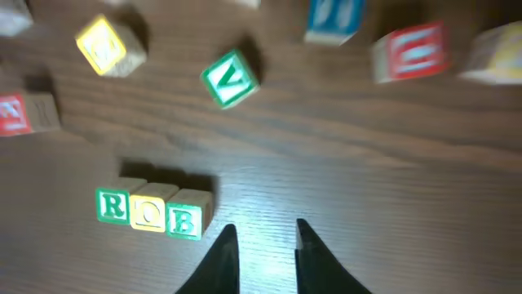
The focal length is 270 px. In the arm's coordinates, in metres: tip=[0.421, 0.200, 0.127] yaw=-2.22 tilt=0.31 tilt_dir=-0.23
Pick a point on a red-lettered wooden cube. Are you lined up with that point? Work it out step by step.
Red-lettered wooden cube: pixel (410, 56)
Spot straight below the gripper: (279, 165)
Gap right in the picture ≈ 0.084 m
Gap up in the picture ≈ 0.080 m
Picture right, in the arm's axes = (cos(yaw), sin(yaw)) = (cos(-2.22), sin(-2.22)) = (-0.605, -0.797)
Picture up, in the arm's axes = (-sin(yaw), cos(yaw)) = (0.797, -0.605)
Move = gap right × picture right + gap up × picture up = 0.084 × (-0.605, -0.797) + 0.080 × (0.797, -0.605) = (0.013, -0.115) m
Target = tip + move = (0.421, 0.200) + (0.013, -0.115) = (0.434, 0.085) m
Distance to move = √(0.013² + (-0.115)²) = 0.116 m
Lined up (within 0.02 m)? 0.116 ≥ 0.02, so no
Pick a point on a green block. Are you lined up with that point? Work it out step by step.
Green block: pixel (229, 78)
Spot straight below the gripper: (279, 165)
Gap right in the picture ≈ -0.034 m
Gap up in the picture ≈ 0.067 m
Picture right, in the arm's axes = (cos(yaw), sin(yaw)) = (cos(-2.22), sin(-2.22)) = (-0.605, -0.797)
Picture up, in the arm's axes = (-sin(yaw), cos(yaw)) = (0.797, -0.605)
Move = gap right × picture right + gap up × picture up = -0.034 × (-0.605, -0.797) + 0.067 × (0.797, -0.605) = (0.074, -0.013) m
Target = tip + move = (0.421, 0.200) + (0.074, -0.013) = (0.495, 0.187) m
Distance to move = √(0.074² + (-0.013)²) = 0.075 m
Lined up (within 0.02 m)? 0.075 ≥ 0.02, so no
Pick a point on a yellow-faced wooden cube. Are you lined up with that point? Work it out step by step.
Yellow-faced wooden cube: pixel (149, 198)
Spot straight below the gripper: (279, 165)
Gap right in the picture ≈ -0.101 m
Gap up in the picture ≈ -0.025 m
Picture right, in the arm's axes = (cos(yaw), sin(yaw)) = (cos(-2.22), sin(-2.22)) = (-0.605, -0.797)
Picture up, in the arm's axes = (-sin(yaw), cos(yaw)) = (0.797, -0.605)
Move = gap right × picture right + gap up × picture up = -0.101 × (-0.605, -0.797) + (-0.025) × (0.797, -0.605) = (0.041, 0.096) m
Target = tip + move = (0.421, 0.200) + (0.041, 0.096) = (0.462, 0.296) m
Distance to move = √(0.041² + 0.096²) = 0.104 m
Lined up (within 0.02 m)? 0.104 ≥ 0.02, so no
